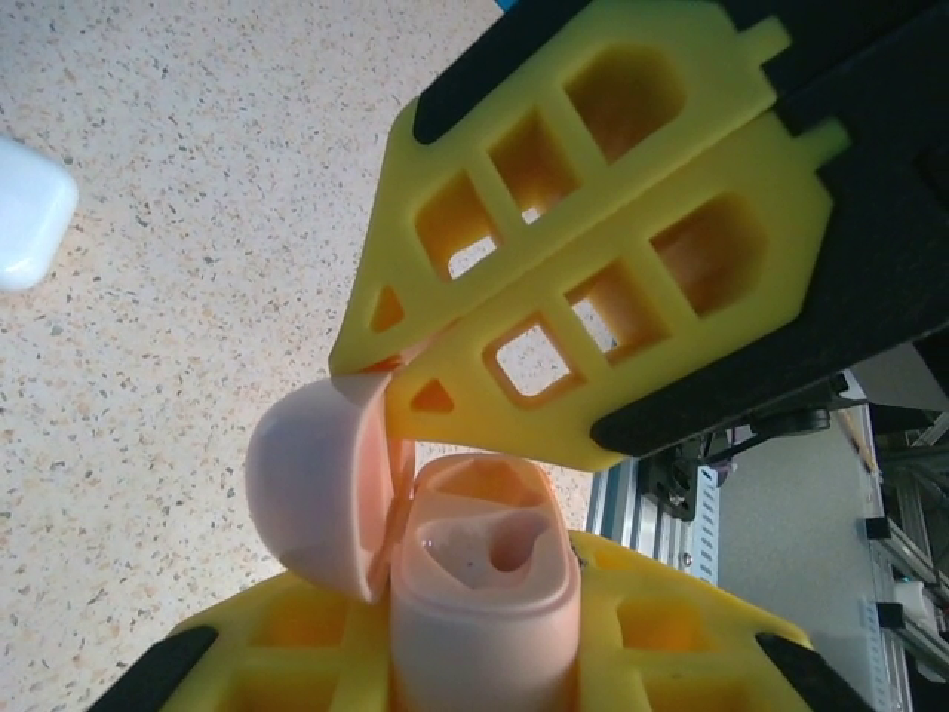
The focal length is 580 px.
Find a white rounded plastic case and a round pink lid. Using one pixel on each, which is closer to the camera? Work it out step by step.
White rounded plastic case: pixel (22, 214), depth: about 21.2 cm
Round pink lid: pixel (318, 488), depth: about 5.7 cm
Comparison: 5.7 < 21.2
Answer: round pink lid
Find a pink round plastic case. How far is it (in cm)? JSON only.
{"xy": [484, 592], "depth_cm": 5.6}
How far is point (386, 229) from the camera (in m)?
0.073
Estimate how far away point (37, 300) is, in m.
0.225
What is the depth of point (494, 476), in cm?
8.3
